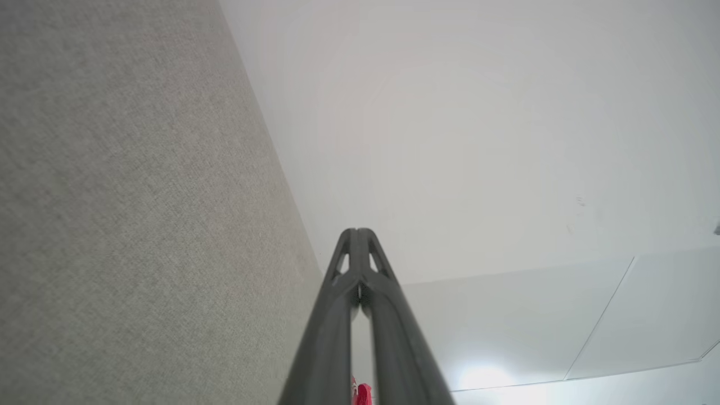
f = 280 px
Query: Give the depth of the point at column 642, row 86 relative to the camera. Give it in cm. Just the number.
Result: 42.7
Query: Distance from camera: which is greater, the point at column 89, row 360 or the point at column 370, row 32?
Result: point at column 370, row 32
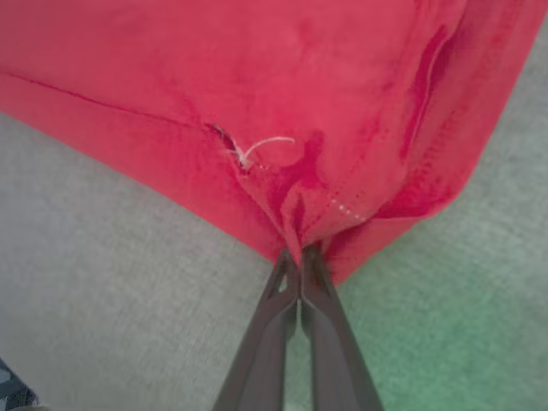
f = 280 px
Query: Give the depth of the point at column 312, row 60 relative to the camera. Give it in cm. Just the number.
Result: 9.2
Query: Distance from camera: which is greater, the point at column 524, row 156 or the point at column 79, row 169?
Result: point at column 79, row 169
